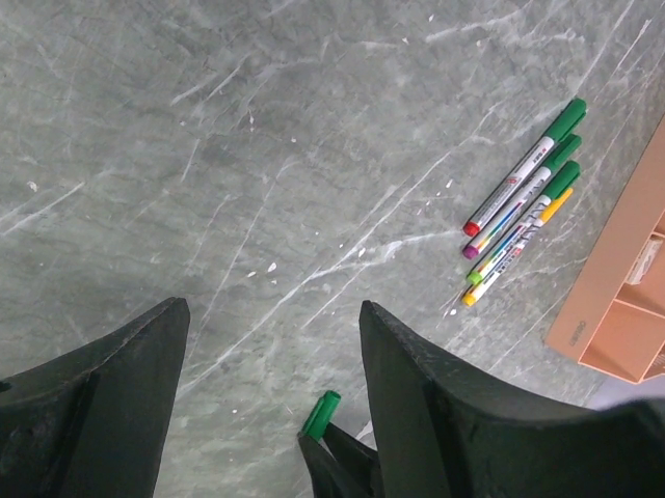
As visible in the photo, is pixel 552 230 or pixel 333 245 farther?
pixel 552 230

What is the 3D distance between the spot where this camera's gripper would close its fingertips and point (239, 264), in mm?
96

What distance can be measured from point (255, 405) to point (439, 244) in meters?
0.18

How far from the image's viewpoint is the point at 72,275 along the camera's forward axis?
0.607ft

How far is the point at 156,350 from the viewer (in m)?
0.11

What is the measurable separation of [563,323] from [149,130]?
0.52m

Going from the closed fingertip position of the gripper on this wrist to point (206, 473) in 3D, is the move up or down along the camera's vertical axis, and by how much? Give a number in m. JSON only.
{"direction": "down", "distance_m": 0.132}

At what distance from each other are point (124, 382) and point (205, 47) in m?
0.15

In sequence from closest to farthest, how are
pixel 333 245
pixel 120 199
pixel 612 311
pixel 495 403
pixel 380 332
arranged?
1. pixel 495 403
2. pixel 380 332
3. pixel 120 199
4. pixel 333 245
5. pixel 612 311

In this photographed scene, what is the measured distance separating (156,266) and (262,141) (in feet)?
0.26

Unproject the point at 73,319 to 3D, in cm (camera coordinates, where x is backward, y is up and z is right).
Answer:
(-19.3, -3.2, -11.8)

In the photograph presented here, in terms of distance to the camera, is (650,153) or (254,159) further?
(650,153)

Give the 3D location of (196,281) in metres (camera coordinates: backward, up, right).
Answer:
(-0.226, -0.017, -0.070)

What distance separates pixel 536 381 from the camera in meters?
0.61

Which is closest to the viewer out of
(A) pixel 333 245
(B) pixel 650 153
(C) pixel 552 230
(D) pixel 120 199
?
(D) pixel 120 199

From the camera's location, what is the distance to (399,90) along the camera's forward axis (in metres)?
0.26

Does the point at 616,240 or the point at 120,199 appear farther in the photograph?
the point at 616,240

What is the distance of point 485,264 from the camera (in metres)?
0.38

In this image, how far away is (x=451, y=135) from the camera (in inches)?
11.86

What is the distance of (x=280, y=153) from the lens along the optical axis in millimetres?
225

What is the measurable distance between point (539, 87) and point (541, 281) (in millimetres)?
220

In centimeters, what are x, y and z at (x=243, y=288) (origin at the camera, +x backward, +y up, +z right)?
(-24.7, -2.2, -5.0)

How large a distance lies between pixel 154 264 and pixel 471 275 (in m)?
0.27

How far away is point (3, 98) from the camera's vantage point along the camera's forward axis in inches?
5.76

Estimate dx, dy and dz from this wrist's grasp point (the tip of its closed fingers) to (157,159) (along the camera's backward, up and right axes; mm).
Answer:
(-40, 57, -56)

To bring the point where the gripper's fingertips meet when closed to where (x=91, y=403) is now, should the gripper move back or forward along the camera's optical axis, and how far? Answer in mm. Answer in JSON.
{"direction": "back", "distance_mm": 77}

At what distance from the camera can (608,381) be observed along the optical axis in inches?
34.25
